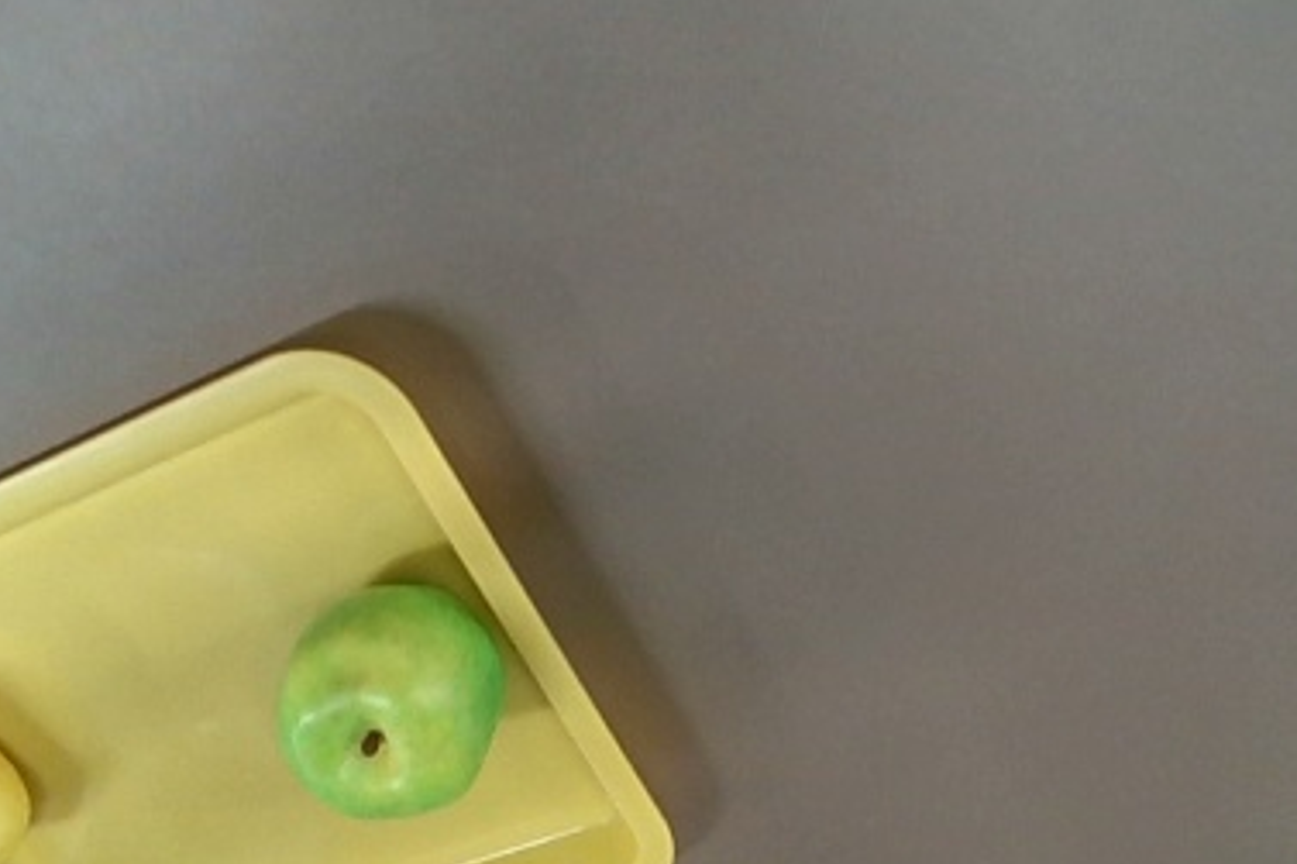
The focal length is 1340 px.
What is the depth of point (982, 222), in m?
0.423
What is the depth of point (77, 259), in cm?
44.9
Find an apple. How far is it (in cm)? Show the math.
Location: (393, 679)
Edge pixels: (392, 586), (392, 817)
Apparent size = 817 − 586 = 231 px
Physical size ≈ 8.1 cm
Depth = focal length × physical size / apparent size = 1340 × 8.1 / 231 = 47.0 cm
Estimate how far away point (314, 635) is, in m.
0.458
